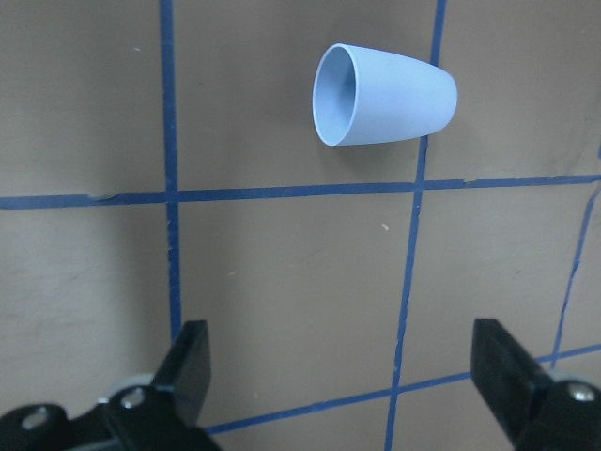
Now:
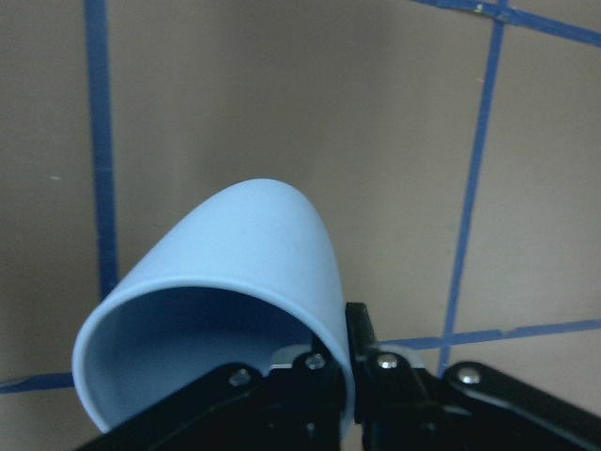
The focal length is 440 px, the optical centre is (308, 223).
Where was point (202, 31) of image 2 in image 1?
out of view
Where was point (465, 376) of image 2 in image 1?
on the gripper
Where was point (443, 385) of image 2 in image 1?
on the gripper
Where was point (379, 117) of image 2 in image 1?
out of view
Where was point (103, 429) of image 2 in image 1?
on the gripper
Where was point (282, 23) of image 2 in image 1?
out of view
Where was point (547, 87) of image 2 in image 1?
out of view
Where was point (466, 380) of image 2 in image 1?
on the gripper
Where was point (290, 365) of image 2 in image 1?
on the gripper
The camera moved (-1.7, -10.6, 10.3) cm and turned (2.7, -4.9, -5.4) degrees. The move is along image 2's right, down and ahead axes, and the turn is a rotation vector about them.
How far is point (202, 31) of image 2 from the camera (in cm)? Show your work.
In image 1: out of view, so can't triangulate
Estimated depth: about 22.7 cm
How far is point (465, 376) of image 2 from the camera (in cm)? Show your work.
In image 1: it moves with the camera, so can't triangulate
Estimated depth: about 10.6 cm
